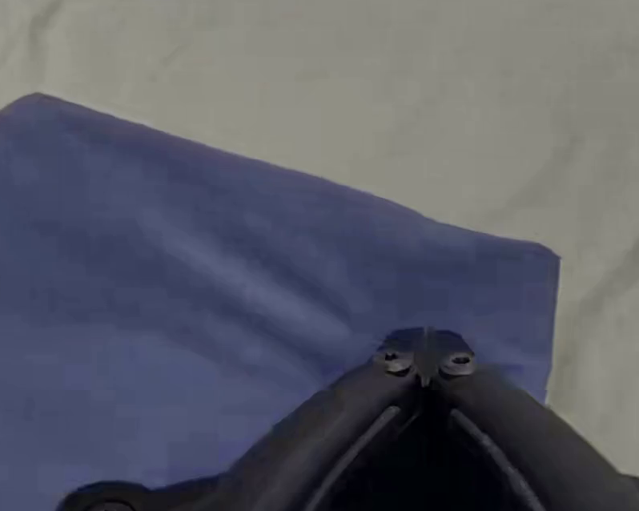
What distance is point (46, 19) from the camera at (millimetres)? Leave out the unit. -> 312
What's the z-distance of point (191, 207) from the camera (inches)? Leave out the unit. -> 5.9
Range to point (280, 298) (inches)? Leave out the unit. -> 5.2
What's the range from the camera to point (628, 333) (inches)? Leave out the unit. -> 4.7
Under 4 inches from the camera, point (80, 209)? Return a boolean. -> false
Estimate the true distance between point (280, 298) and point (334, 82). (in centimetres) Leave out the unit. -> 12.5
